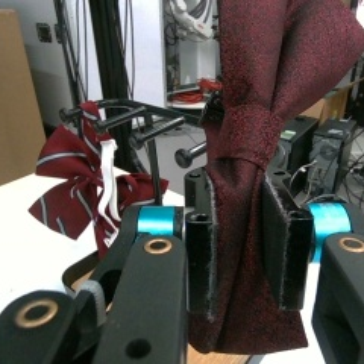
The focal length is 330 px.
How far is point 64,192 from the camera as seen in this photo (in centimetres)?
35.1

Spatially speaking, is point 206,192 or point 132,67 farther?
point 132,67

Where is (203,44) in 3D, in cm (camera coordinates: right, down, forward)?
(19.0, -116.6, 278.4)

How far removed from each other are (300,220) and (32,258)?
39.7cm

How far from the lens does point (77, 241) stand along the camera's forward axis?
0.429 m

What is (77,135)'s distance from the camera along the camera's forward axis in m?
0.330

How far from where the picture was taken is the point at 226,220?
0.094 metres

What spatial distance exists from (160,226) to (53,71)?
7.372 feet

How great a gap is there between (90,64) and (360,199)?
1.440 metres

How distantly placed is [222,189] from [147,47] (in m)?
1.698

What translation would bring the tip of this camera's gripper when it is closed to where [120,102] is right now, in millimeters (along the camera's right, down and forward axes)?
(-69, -77, 186)

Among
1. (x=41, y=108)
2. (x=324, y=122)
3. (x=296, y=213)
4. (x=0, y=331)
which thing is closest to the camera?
(x=0, y=331)

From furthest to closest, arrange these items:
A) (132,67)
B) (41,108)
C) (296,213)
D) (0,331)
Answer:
(41,108) > (132,67) > (296,213) > (0,331)

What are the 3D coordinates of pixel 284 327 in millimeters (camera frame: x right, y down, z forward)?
(30, 43, 95)

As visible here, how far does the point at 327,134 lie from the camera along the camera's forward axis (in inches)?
61.60

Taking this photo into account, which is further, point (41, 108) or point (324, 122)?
point (41, 108)

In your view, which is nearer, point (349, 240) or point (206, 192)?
point (349, 240)

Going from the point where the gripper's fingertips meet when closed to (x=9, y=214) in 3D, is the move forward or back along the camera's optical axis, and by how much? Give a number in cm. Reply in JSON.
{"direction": "forward", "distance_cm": 37.8}

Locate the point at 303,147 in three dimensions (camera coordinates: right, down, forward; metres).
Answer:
(0.595, -0.166, 1.571)

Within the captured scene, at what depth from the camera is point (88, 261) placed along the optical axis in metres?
0.359

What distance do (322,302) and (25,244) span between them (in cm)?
42.7

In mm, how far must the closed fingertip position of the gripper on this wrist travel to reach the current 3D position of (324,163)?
1639

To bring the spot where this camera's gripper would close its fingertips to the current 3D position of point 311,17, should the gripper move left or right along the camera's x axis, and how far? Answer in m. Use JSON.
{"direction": "right", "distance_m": 0.026}

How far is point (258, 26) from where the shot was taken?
0.096 m

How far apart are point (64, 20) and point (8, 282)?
3.716 ft

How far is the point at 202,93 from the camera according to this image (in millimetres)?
2829

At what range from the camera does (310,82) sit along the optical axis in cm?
10.3
